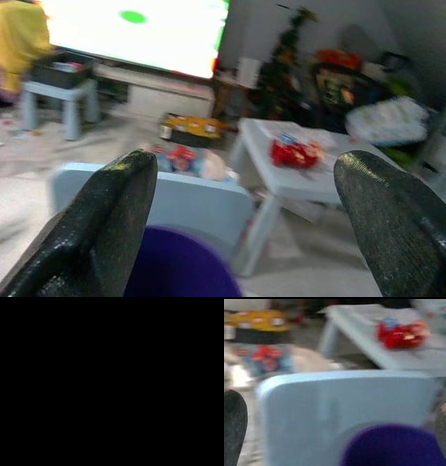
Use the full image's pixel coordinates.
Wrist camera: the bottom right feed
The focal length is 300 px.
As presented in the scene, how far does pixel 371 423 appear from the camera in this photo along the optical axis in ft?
1.94

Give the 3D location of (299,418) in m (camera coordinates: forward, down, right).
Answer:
(0.502, 0.059, -0.059)

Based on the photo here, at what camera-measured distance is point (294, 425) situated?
0.50 meters

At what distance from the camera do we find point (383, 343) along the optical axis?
1.09 meters

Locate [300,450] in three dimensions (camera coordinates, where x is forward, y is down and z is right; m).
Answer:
(0.535, 0.119, -0.062)

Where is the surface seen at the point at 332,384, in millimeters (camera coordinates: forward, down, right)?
(503, 2, -5)

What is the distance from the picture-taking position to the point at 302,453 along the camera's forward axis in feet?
1.77

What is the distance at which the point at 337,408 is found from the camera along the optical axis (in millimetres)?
530

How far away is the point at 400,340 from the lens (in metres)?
1.07

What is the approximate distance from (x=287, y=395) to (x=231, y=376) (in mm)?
598

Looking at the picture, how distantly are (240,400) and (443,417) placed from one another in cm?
6.7

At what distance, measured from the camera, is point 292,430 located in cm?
50.6

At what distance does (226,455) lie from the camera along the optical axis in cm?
8.0

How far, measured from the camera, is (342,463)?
42.3 cm
